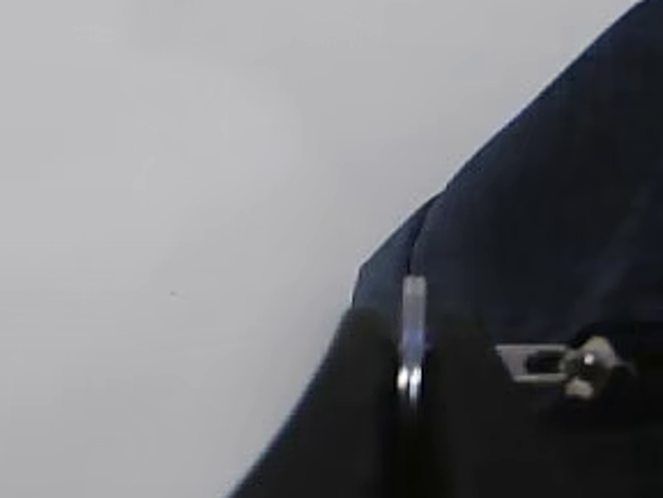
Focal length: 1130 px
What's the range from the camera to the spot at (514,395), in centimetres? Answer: 9.8 centimetres
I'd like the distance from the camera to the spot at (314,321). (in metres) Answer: 0.317 metres
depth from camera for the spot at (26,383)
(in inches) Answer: 11.7 inches
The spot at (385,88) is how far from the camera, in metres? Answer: 0.352 metres
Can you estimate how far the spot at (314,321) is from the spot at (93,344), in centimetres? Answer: 5.9 centimetres
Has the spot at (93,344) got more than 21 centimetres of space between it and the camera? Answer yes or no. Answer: Yes
